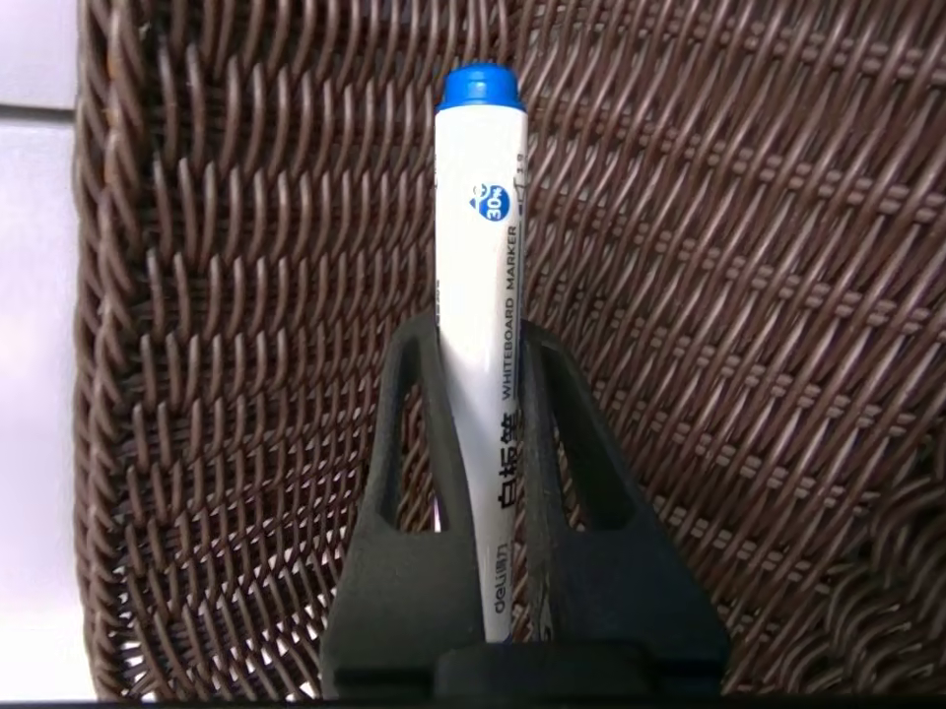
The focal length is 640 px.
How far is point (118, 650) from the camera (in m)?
0.188
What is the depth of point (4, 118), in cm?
11.9
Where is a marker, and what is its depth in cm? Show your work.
Location: (481, 294)
Edge pixels: (441, 353), (517, 353)
Size in the image = 517 - 441 = 76 px
Actual size ≈ 1.5 cm
Distance = focal length * actual size / size in the image = 640 * 1.5 / 76 = 12.6 cm
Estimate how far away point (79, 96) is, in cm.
11.7
